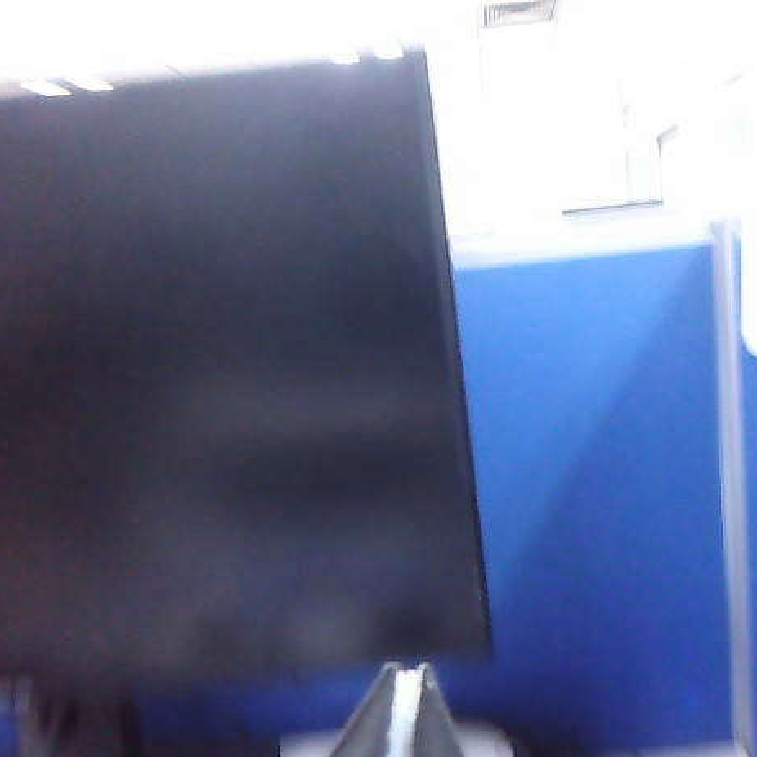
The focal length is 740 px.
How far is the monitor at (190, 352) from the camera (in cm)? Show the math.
Real size ~ 36.3 cm
Edge pixels: (166, 79), (219, 675)
Size in pixels = sqrt((219 - 166)**2 + (675 - 79)**2) = 598 px
Distance = focal length * real size / size in pixels = 740 * 36.3 / 598 = 44.9 cm
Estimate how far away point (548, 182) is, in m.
2.922
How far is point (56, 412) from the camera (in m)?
0.454
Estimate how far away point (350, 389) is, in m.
0.447
